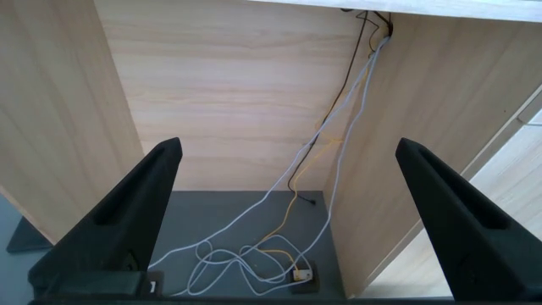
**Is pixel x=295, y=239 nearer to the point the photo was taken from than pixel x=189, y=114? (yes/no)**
no

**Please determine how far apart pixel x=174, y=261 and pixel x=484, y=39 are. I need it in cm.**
~105.6 cm

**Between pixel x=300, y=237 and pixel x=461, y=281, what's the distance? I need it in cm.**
~107.1 cm

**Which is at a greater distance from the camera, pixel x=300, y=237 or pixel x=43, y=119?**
pixel x=300, y=237

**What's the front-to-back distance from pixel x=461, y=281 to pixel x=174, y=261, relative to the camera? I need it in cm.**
~94.8 cm

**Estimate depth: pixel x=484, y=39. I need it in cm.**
~47.7 cm

